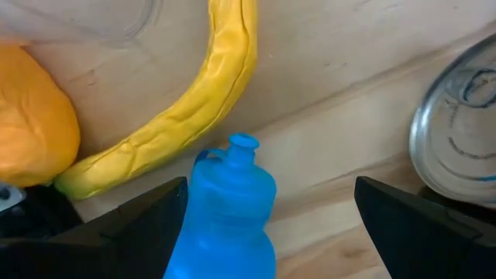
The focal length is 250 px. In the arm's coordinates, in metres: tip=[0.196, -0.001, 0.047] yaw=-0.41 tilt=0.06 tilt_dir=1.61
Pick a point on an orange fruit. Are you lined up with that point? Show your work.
Orange fruit: at (31, 127)
Where the gripper would land: (267, 142)
Offset right in the picture ≈ -0.124 m
Offset up in the picture ≈ 0.020 m
Picture right, in the arm's axes = (cos(yaw), sin(yaw)) = (cos(-0.41), sin(-0.41)) = (0.917, -0.399)
Picture up, in the arm's axes = (-sin(yaw), cos(yaw)) = (0.399, 0.917)
Move = offset right × picture right + offset up × picture up = -0.124 × (0.917, -0.399) + 0.020 × (0.399, 0.917) = (-0.106, 0.068) m
New position = tip + move = (0.196, -0.001) + (-0.106, 0.068) = (0.090, 0.067) m
Distance to move = √((-0.106)² + 0.068²) = 0.126 m
Lined up (within 0.02 m)? 0.126 ≥ 0.02, so no
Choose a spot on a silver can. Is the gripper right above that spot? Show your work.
Silver can: at (458, 132)
Where the gripper would land: (267, 142)
Offset right in the picture ≈ 0.099 m
Offset up in the picture ≈ 0.017 m
Picture right, in the arm's axes = (cos(yaw), sin(yaw)) = (cos(-0.41), sin(-0.41)) = (0.917, -0.399)
Picture up, in the arm's axes = (-sin(yaw), cos(yaw)) = (0.399, 0.917)
Move = offset right × picture right + offset up × picture up = 0.099 × (0.917, -0.399) + 0.017 × (0.399, 0.917) = (0.098, -0.024) m
New position = tip + move = (0.196, -0.001) + (0.098, -0.024) = (0.294, -0.025) m
Distance to move = √(0.098² + (-0.024)²) = 0.101 m
Lined up (within 0.02 m)? 0.101 ≥ 0.02, so no
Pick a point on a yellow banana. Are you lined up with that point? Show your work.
Yellow banana: at (182, 112)
Where the gripper would land: (267, 142)
Offset right in the picture ≈ -0.046 m
Offset up in the picture ≈ 0.027 m
Picture right, in the arm's axes = (cos(yaw), sin(yaw)) = (cos(-0.41), sin(-0.41)) = (0.917, -0.399)
Picture up, in the arm's axes = (-sin(yaw), cos(yaw)) = (0.399, 0.917)
Move = offset right × picture right + offset up × picture up = -0.046 × (0.917, -0.399) + 0.027 × (0.399, 0.917) = (-0.031, 0.043) m
New position = tip + move = (0.196, -0.001) + (-0.031, 0.043) = (0.165, 0.042) m
Distance to move = √((-0.031)² + 0.043²) = 0.053 m
Lined up (within 0.02 m)? 0.053 ≥ 0.02, so no
